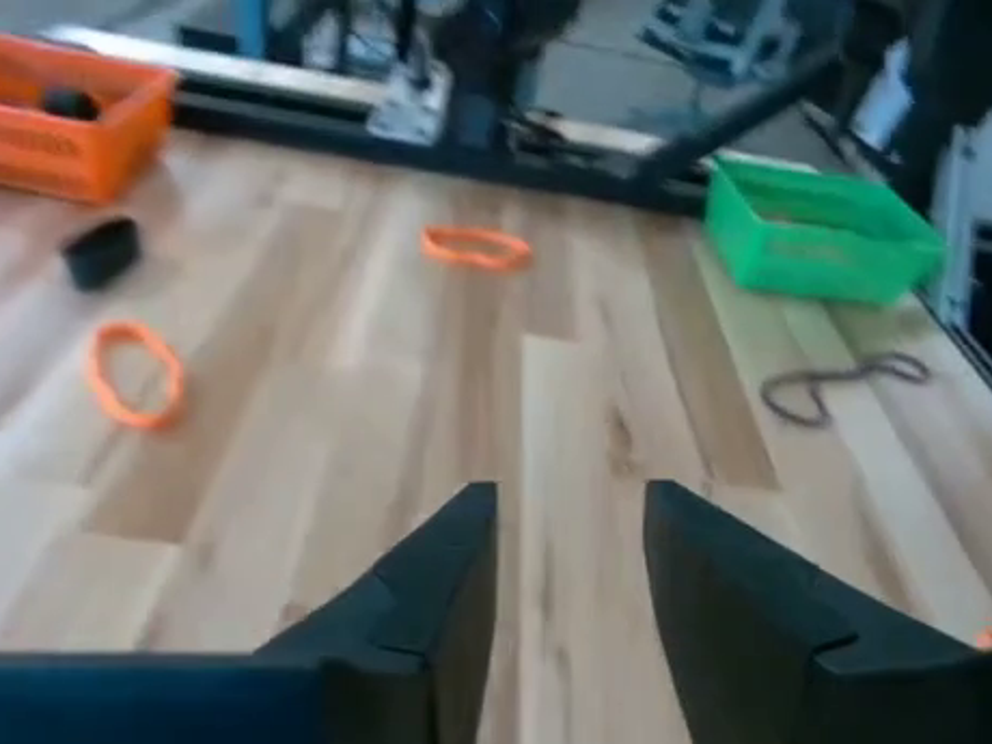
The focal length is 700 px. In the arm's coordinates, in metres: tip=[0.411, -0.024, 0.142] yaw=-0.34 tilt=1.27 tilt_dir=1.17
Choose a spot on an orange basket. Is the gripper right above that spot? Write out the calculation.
Orange basket: at (87, 154)
Where the gripper would land: below the picture
Gap right in the picture ~ -0.248 m
Gap up in the picture ~ 0.333 m
Picture right, in the arm's axes = (cos(yaw), sin(yaw)) = (cos(-0.34), sin(-0.34)) = (0.943, -0.333)
Picture up, in the arm's axes = (-sin(yaw), cos(yaw)) = (0.333, 0.943)
Move = gap right * picture right + gap up * picture up = -0.248 * (0.943, -0.333) + 0.333 * (0.333, 0.943) = (-0.123, 0.397) m
New position = tip + move = (0.411, -0.024) + (-0.123, 0.397) = (0.288, 0.373) m
Length of the move = sqrt((-0.123)**2 + 0.397**2) = 0.416 m
Lined up (within 0.02 m)? 0.416 >= 0.02, so no
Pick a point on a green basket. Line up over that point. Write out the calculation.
Green basket: at (820, 236)
Where the gripper would land: below the picture
Gap right in the picture ~ 0.214 m
Gap up in the picture ~ 0.362 m
Picture right, in the arm's axes = (cos(yaw), sin(yaw)) = (cos(-0.34), sin(-0.34)) = (0.943, -0.333)
Picture up, in the arm's axes = (-sin(yaw), cos(yaw)) = (0.333, 0.943)
Move = gap right * picture right + gap up * picture up = 0.214 * (0.943, -0.333) + 0.362 * (0.333, 0.943) = (0.322, 0.270) m
New position = tip + move = (0.411, -0.024) + (0.322, 0.270) = (0.733, 0.246) m
Length of the move = sqrt(0.322**2 + 0.270**2) = 0.420 m
Lined up already (within 0.02 m)? 0.420 >= 0.02, so no
